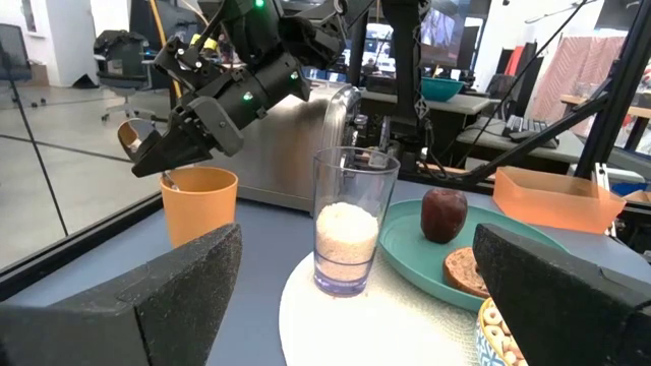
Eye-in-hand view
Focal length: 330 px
(1) Horizontal alignment with the orange cup requires moving which way, left or right?
Solution: To center on the orange cup, the arm must translate left.
(2) Would the gripper still be short of the orange cup after advancing 0.09 meters in the direction it points? (Y/N)
Solution: Y
